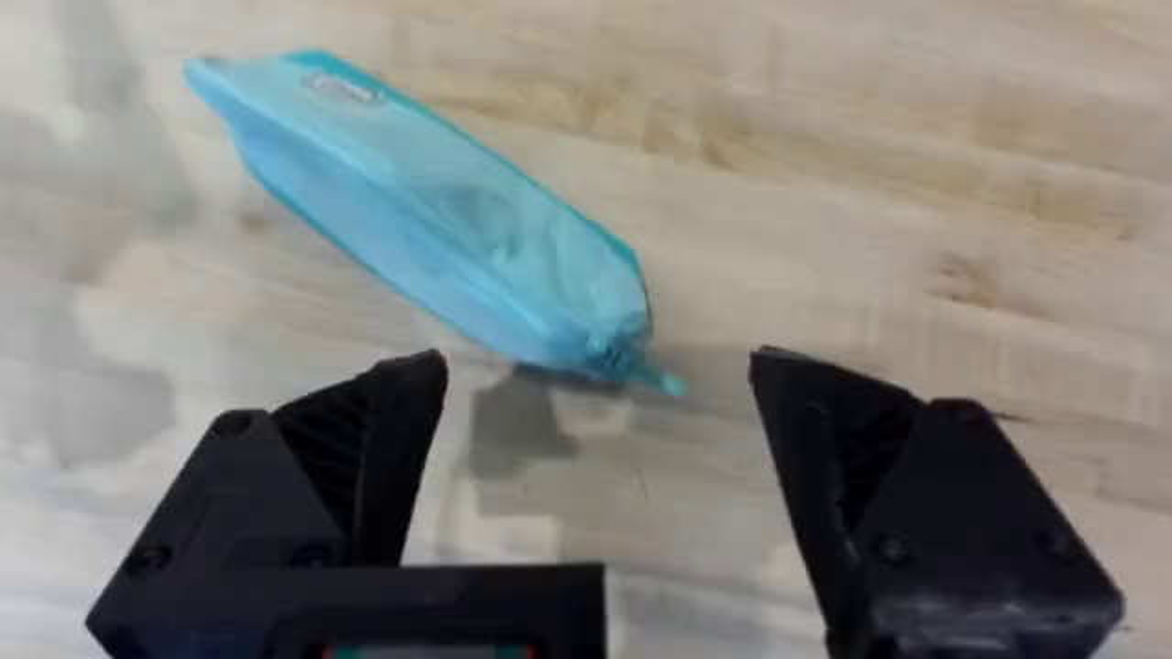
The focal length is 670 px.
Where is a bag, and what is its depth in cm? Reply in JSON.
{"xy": [405, 191], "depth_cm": 27.8}
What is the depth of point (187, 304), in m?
0.351
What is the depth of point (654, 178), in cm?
36.8
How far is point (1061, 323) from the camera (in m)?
0.368
